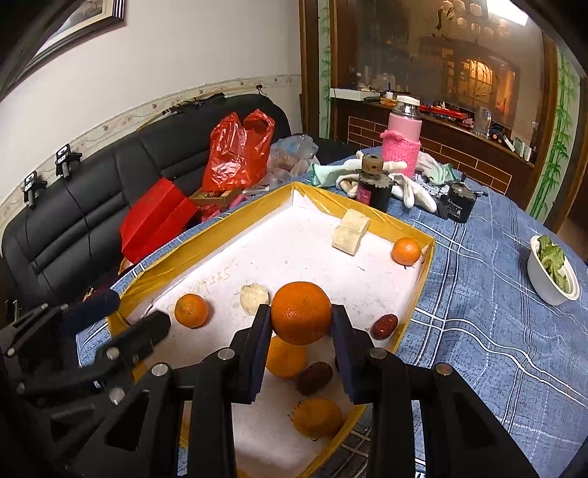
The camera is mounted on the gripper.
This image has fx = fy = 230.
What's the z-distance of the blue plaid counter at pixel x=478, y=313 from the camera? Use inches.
It's roughly 8 in from the lens.
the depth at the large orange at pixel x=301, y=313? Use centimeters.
Close to 11 cm.
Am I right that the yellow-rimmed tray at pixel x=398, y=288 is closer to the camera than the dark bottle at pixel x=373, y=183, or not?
yep
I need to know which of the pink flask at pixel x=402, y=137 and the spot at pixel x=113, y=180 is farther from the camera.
That's the spot at pixel x=113, y=180.
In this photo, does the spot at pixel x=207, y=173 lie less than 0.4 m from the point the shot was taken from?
nope
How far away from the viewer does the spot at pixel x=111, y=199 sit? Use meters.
It's about 0.70 m away.
